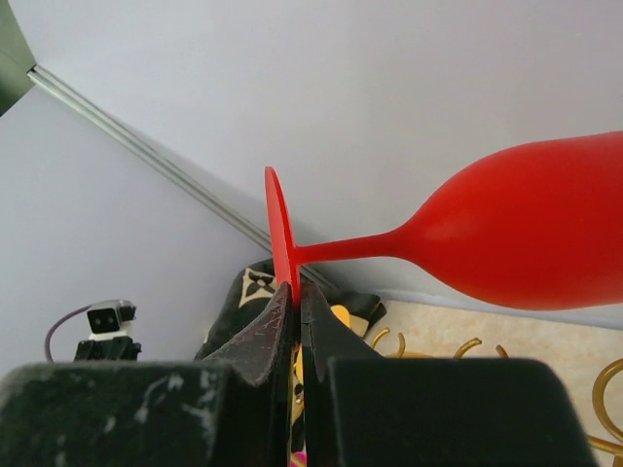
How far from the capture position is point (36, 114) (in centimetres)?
85.7

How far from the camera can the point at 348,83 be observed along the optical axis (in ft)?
1.30

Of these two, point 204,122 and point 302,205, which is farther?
point 302,205

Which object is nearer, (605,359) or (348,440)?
(348,440)

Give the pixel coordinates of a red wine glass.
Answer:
(536, 224)

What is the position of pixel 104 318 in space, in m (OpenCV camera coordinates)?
(-0.302, 0.120, 0.552)

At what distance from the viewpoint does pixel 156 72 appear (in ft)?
1.95

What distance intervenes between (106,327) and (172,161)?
506mm

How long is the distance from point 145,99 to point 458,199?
0.72 m

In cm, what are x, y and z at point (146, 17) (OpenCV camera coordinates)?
(-21.1, -28.0, 48.3)

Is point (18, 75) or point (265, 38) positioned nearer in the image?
point (265, 38)

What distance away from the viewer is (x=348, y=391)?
33 millimetres

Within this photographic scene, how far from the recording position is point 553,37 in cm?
25.5

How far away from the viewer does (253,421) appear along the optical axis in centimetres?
4.3

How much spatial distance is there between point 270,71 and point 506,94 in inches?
10.30

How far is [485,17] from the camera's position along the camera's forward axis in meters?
0.27

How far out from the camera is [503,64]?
29.0 cm

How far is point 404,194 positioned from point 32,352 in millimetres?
860
